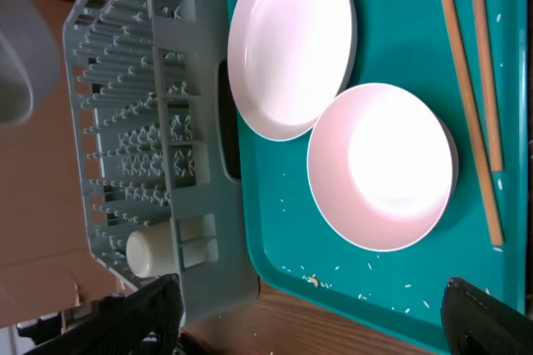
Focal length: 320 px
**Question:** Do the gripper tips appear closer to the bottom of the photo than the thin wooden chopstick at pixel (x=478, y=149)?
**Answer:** yes

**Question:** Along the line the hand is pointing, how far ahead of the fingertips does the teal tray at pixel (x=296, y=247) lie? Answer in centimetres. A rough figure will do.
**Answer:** 22

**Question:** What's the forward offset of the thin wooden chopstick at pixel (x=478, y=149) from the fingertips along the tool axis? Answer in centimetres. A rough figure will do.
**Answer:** 13

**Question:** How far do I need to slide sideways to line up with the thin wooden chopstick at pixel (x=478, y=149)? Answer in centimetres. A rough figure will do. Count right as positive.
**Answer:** 11

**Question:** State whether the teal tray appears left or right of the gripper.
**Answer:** left

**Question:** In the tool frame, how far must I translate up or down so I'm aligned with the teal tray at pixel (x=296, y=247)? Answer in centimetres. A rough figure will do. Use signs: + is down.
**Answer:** 15

